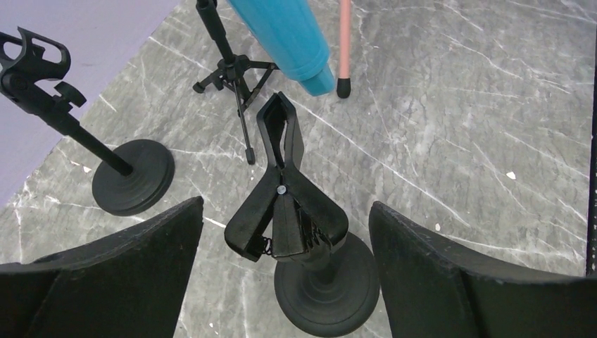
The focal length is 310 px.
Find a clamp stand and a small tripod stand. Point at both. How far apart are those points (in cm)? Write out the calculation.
Clamp stand: pixel (326, 279), depth ~ 30.3 cm
Small tripod stand: pixel (227, 77), depth ~ 38.7 cm
Offset across the image ~ 25.7 cm
Depth offset = 38.7 - 30.3 = 8.4 cm
Distance = sqrt(offset across the image**2 + depth offset**2) = sqrt(25.7**2 + 8.4**2) = 27.0 cm
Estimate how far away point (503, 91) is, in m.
0.394
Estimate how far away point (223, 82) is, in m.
0.418
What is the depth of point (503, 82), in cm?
40.1
